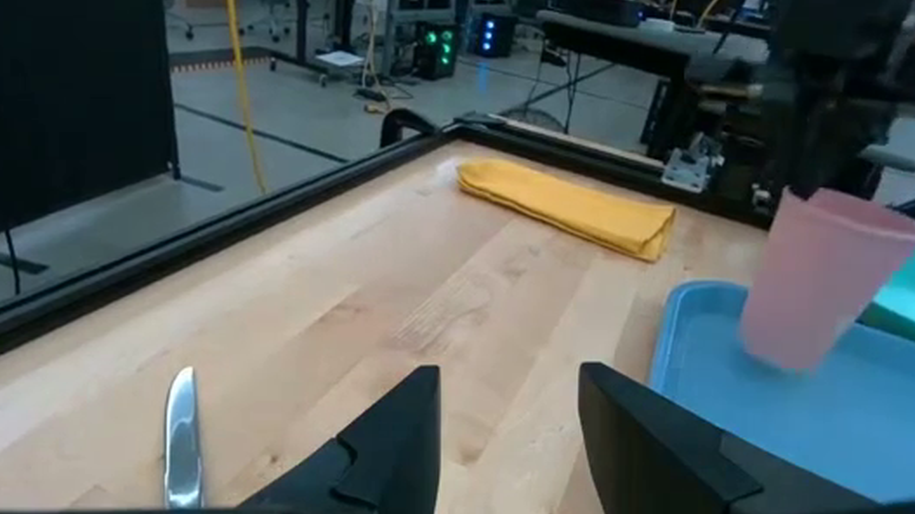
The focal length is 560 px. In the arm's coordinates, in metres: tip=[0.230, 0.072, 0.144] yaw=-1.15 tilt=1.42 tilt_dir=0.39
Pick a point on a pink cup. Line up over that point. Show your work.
Pink cup: at (842, 242)
Spot straight below the gripper: below the picture
Gap right in the picture ≈ 0.231 m
Gap up in the picture ≈ 0.214 m
Picture right, in the arm's axes = (cos(yaw), sin(yaw)) = (cos(-1.15), sin(-1.15)) = (0.408, -0.913)
Picture up, in the arm's axes = (-sin(yaw), cos(yaw)) = (0.913, 0.408)
Move = gap right · picture right + gap up · picture up = 0.231 · (0.408, -0.913) + 0.214 · (0.913, 0.408) = (0.290, -0.124) m
Goal = tip + move = (0.230, 0.072) + (0.290, -0.124) = (0.520, -0.052) m
Length of the move = √(0.290² + (-0.124)²) = 0.315 m
Lined up before moving (within 0.02 m)? 0.315 ≥ 0.02, so no
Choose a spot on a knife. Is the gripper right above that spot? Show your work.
Knife: at (183, 494)
Spot straight below the gripper: below the picture
Gap right in the picture ≈ -0.106 m
Gap up in the picture ≈ 0.088 m
Picture right, in the arm's axes = (cos(yaw), sin(yaw)) = (cos(-1.15), sin(-1.15)) = (0.408, -0.913)
Picture up, in the arm's axes = (-sin(yaw), cos(yaw)) = (0.913, 0.408)
Move = gap right · picture right + gap up · picture up = -0.106 · (0.408, -0.913) + 0.088 · (0.913, 0.408) = (0.037, 0.133) m
Goal = tip + move = (0.230, 0.072) + (0.037, 0.133) = (0.267, 0.205) m
Length of the move = √(0.037² + 0.133²) = 0.138 m
Lined up (within 0.02 m)? 0.138 ≥ 0.02, so no
